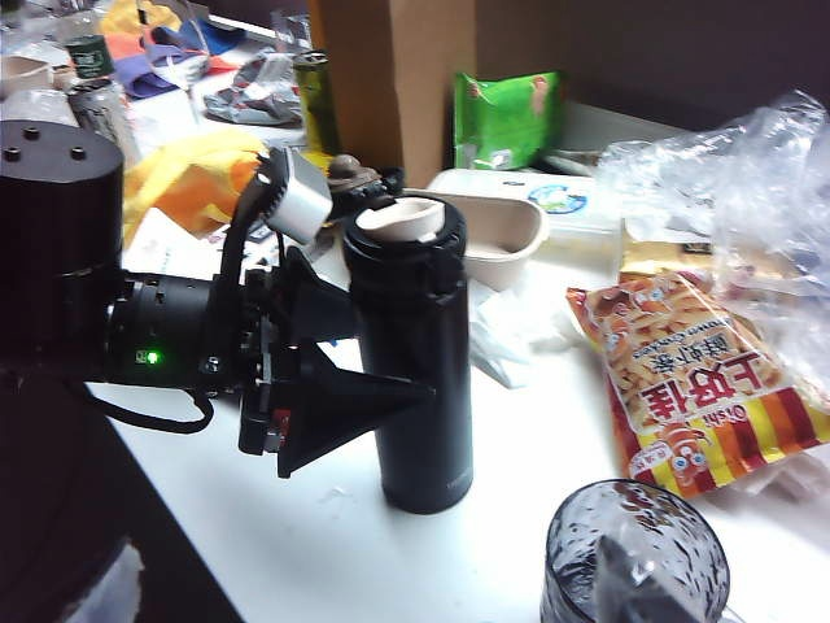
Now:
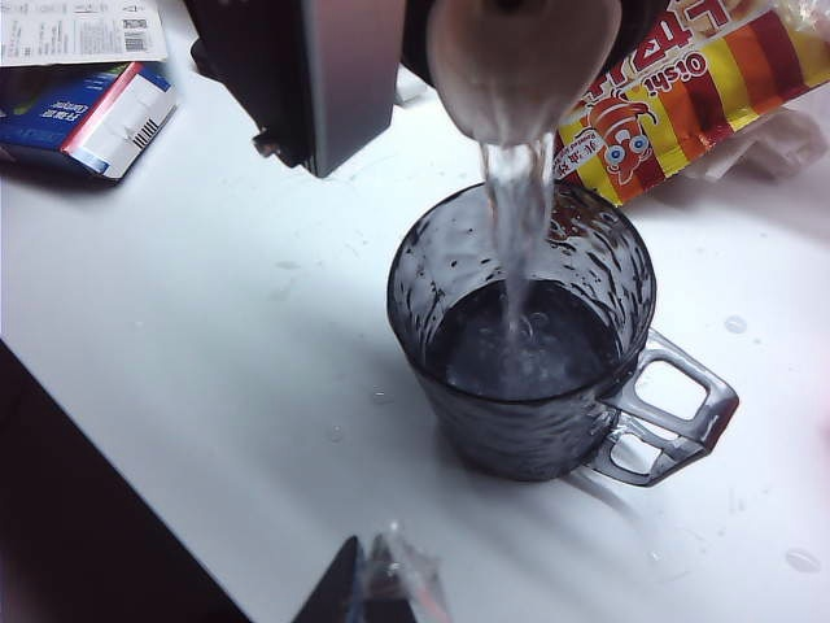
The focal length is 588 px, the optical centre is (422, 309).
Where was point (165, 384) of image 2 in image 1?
[313, 583]
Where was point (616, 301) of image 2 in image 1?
[692, 579]
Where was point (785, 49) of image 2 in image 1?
[802, 414]
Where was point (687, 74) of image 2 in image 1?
[733, 418]
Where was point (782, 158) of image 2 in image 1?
[802, 487]
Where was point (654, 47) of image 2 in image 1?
[709, 394]
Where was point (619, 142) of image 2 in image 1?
[683, 454]
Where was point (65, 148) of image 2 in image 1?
hidden
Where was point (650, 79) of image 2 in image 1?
[706, 416]
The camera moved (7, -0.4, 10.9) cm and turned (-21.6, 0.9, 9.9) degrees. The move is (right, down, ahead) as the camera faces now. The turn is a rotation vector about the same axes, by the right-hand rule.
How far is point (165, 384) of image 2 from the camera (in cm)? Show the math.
Same point in image 1: (313, 583)
Lens distortion: small
Without the rotation = (313, 583) rotated by (21.6, -0.9, -9.9) degrees = (340, 359)
Parallax in x = 340 - 165 = 175 px
Pixels from centre = 340 - 422 = -82 px
Depth = (focal length · move right - pixels from centre · move ahead) / parallax = (588 · 7 - (-82) · 10.9) / 175 = (4116 - (-893.8)) / 175 = 5009.8 / 175 = 28.6 cm
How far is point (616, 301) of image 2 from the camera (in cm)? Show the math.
Same point in image 1: (692, 579)
Lens distortion: small
Without the rotation = (692, 579) rotated by (21.6, -0.9, -9.9) degrees = (681, 297)
Parallax in x = 681 - 616 = 65 px
Pixels from centre = 681 - 422 = 259 px
Depth = (focal length · move right - pixels from centre · move ahead) / parallax = (588 · 7 - 259 · 10.9) / 65 = (4116 - 2823.1) / 65 = 1292.9 / 65 = 19.9 cm
